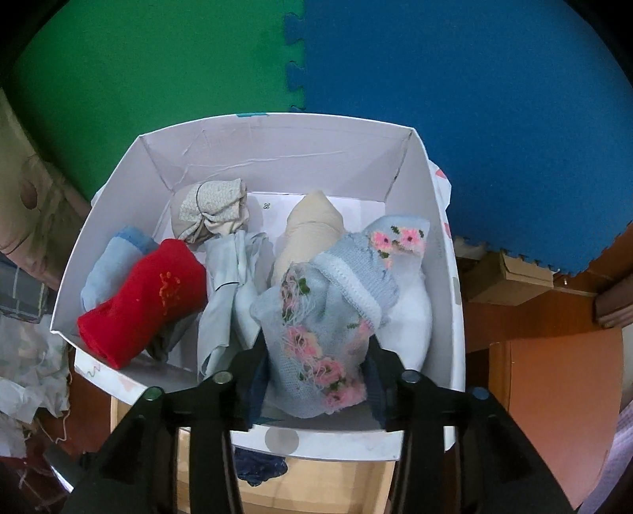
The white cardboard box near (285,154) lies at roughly 24 centimetres from the camera.
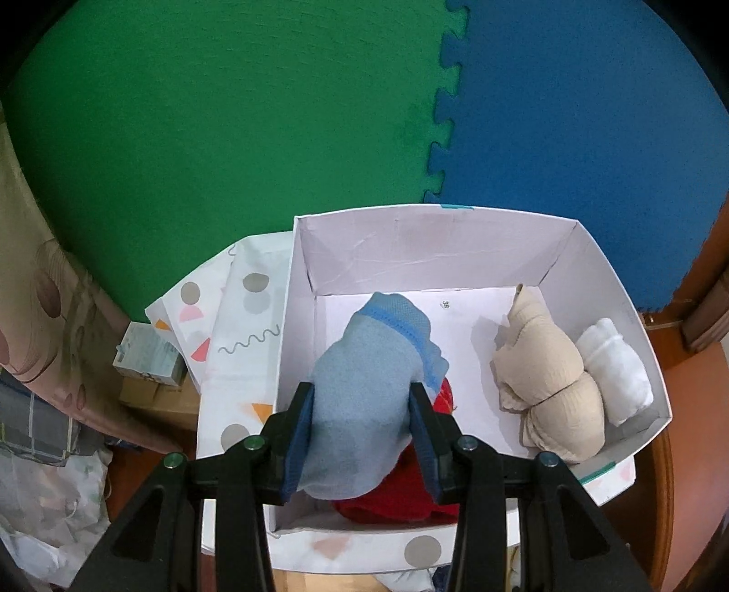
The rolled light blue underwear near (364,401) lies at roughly 10 centimetres from the camera.
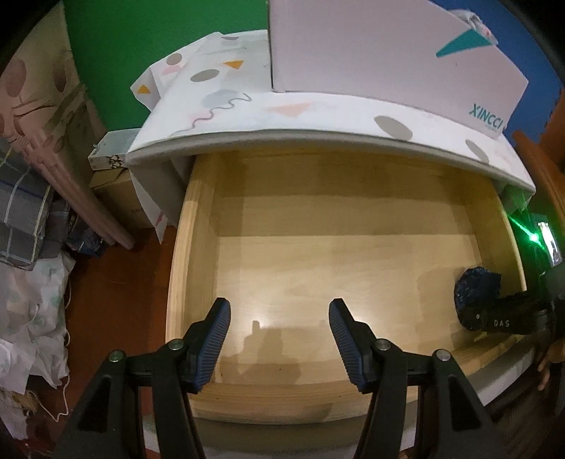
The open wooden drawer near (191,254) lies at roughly 16 centimetres from the camera.
